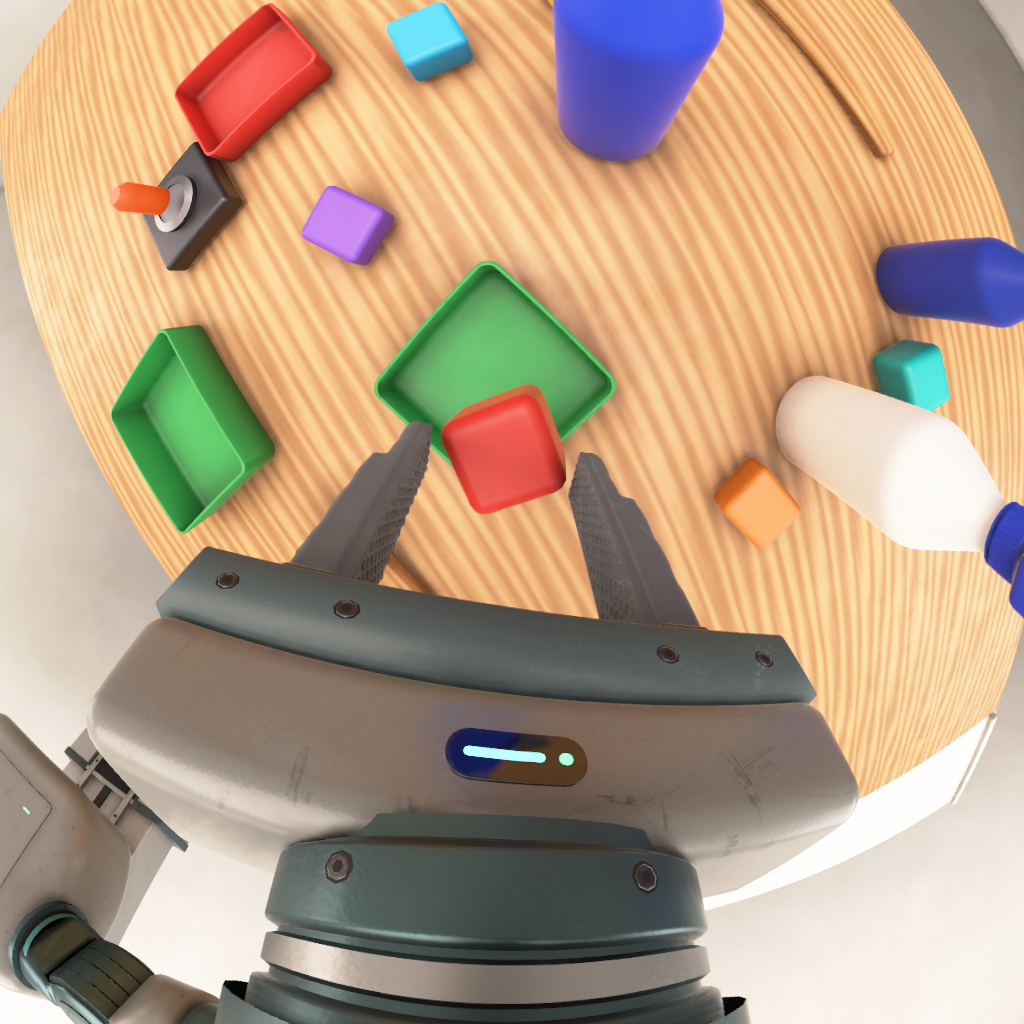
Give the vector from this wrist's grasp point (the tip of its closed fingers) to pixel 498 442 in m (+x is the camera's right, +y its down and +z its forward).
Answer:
(-0.002, -0.007, -0.011)

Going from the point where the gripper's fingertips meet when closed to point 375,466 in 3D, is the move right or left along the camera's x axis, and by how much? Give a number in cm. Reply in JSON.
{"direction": "left", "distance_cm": 4.2}

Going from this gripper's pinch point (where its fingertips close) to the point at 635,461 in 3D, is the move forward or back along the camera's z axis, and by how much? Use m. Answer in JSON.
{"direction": "forward", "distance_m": 0.113}

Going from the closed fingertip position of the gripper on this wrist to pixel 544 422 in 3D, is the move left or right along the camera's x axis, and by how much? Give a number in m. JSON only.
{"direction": "right", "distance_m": 0.019}

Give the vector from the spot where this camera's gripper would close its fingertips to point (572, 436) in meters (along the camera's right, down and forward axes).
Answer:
(0.049, -0.031, 0.111)

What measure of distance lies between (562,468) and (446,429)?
5.7cm

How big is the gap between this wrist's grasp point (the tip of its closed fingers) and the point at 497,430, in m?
0.018

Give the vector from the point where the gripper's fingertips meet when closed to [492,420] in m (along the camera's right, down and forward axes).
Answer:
(-0.004, -0.016, -0.014)

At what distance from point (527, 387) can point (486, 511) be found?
6.5 cm

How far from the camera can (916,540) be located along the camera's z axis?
0.515 feet

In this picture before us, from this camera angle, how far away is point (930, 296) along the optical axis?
178mm

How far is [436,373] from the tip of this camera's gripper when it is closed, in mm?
134

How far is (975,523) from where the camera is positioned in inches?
4.61

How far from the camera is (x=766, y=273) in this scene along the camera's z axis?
249 millimetres

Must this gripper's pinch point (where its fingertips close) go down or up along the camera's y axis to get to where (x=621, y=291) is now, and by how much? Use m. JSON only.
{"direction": "up", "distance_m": 0.127}

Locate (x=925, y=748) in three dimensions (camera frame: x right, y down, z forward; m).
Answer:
(0.739, 0.422, 0.454)

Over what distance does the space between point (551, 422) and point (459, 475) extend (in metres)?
0.054

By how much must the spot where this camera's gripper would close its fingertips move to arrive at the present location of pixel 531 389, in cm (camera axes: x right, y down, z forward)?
(1.4, -3.5, 0.3)

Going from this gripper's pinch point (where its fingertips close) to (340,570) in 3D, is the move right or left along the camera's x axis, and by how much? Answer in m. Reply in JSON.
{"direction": "left", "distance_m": 0.035}

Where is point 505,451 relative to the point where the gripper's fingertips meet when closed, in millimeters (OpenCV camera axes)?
(2, -3, -9)
